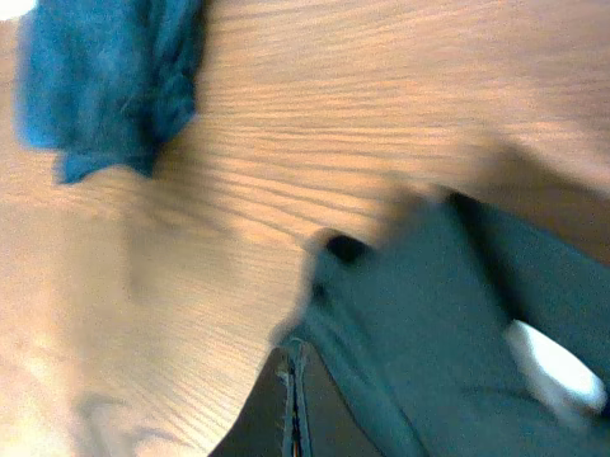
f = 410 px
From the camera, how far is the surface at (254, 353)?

32.1 centimetres from the camera.

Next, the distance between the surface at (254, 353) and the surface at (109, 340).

Straight line: 21.2 centimetres.

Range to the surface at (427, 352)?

Depth: 23.3 centimetres.

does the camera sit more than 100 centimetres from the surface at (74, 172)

No

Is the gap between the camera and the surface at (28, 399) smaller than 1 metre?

Yes

